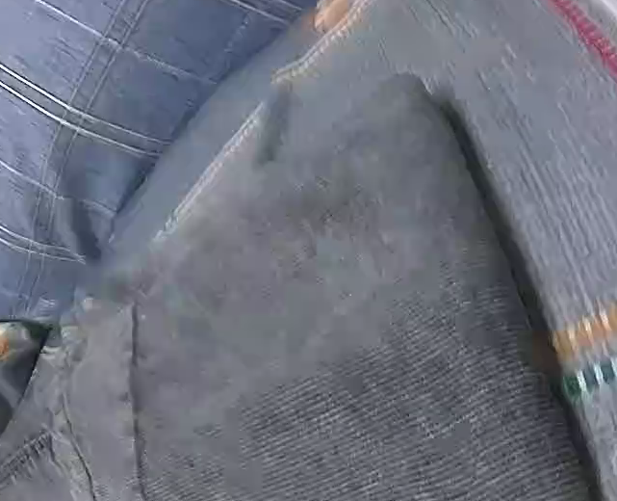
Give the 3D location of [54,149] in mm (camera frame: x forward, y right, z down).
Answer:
(488, -218, -100)

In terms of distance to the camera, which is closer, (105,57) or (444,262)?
(444,262)

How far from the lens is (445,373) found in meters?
0.124

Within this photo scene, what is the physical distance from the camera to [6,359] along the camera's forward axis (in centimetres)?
60.6

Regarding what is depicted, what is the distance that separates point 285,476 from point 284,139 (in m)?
0.162

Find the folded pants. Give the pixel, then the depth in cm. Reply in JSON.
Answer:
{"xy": [335, 484], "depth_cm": 13.3}

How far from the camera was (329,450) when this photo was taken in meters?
0.139

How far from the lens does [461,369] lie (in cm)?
12.1

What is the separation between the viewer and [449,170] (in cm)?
15.2

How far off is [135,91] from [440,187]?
369 mm

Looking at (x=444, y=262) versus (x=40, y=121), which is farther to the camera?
(x=40, y=121)

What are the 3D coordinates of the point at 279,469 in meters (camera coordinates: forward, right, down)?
(0.149, -0.008, 0.057)

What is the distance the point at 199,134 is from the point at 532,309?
1.174 ft

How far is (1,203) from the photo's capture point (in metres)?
0.524

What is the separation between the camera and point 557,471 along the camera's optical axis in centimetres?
9.8

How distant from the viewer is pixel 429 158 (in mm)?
158

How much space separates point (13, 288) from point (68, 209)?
13.1 centimetres

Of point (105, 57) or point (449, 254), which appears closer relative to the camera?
point (449, 254)
